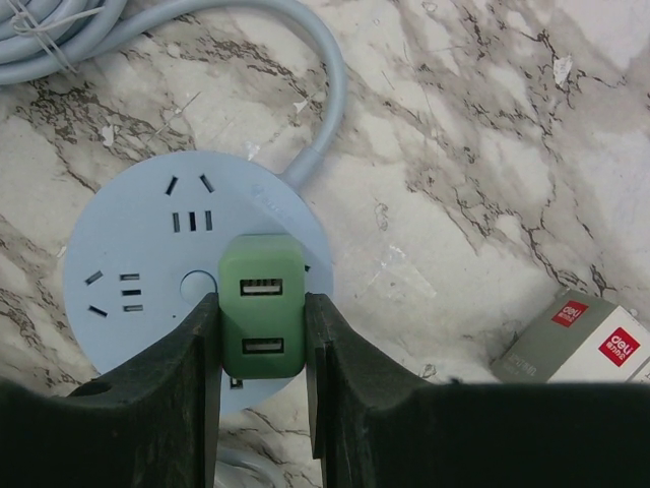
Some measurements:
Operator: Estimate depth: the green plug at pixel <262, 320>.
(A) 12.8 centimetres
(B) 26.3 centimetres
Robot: A
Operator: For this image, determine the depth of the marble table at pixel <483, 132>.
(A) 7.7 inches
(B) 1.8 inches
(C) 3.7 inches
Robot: A
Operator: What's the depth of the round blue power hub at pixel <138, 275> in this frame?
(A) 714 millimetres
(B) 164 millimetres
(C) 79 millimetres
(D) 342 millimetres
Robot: B
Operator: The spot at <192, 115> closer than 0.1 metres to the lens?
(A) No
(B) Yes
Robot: A
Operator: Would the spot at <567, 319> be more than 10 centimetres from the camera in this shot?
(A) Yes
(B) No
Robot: A
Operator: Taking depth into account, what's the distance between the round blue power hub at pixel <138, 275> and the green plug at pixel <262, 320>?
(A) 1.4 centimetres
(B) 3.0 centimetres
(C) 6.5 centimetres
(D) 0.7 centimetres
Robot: C
